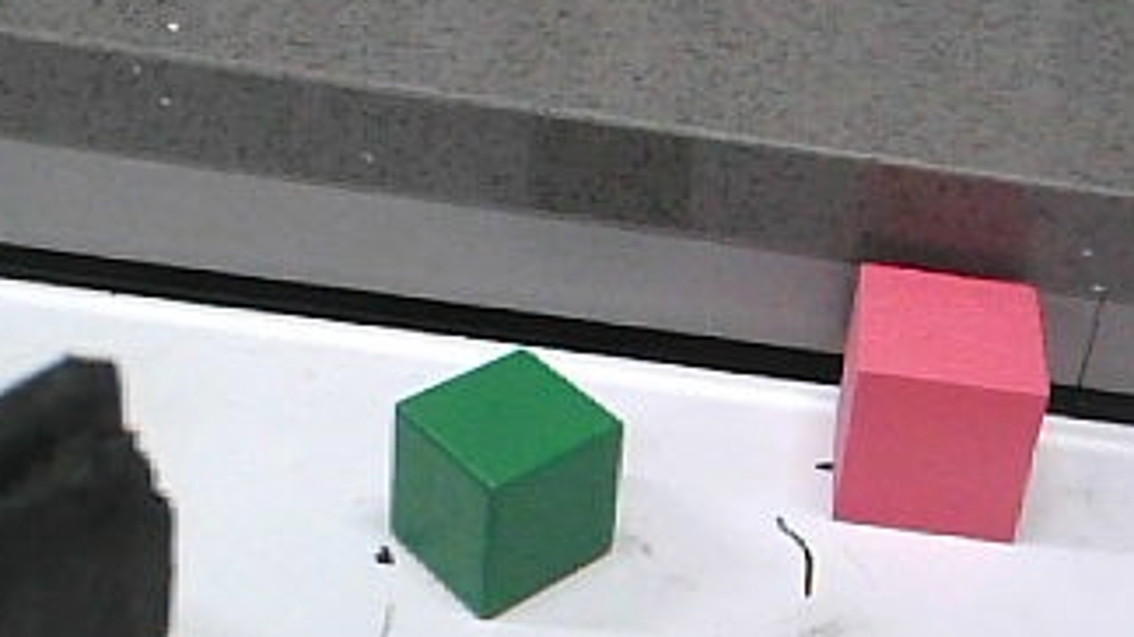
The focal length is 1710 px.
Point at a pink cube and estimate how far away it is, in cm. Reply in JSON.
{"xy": [943, 400], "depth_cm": 52.2}
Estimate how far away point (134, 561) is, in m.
0.092
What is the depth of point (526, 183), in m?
0.580
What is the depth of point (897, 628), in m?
0.510
